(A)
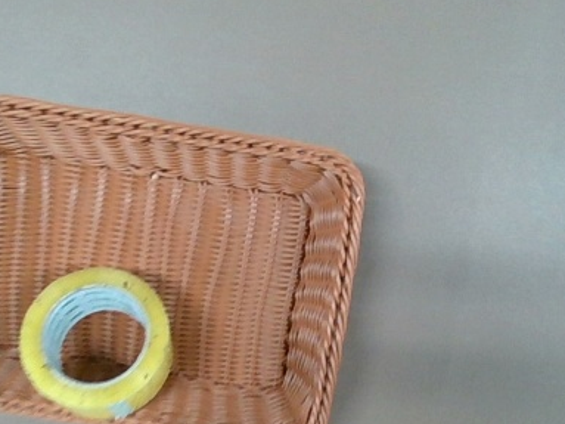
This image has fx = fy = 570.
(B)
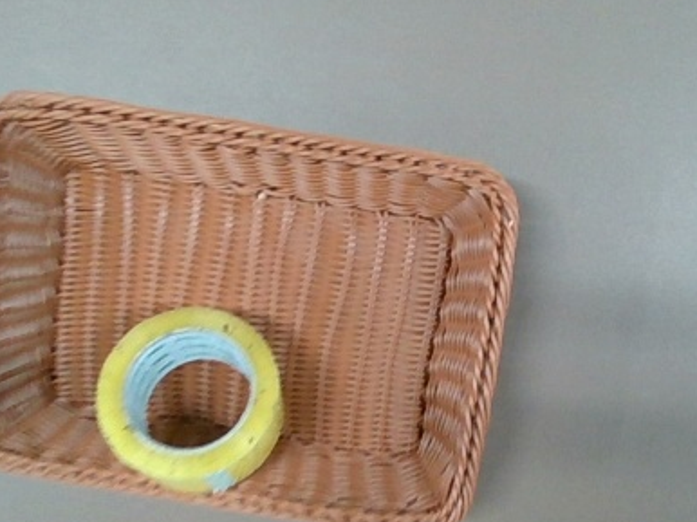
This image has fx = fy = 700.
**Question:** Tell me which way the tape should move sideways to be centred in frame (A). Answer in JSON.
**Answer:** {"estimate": "right"}

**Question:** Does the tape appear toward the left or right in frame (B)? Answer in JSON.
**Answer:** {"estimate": "left"}

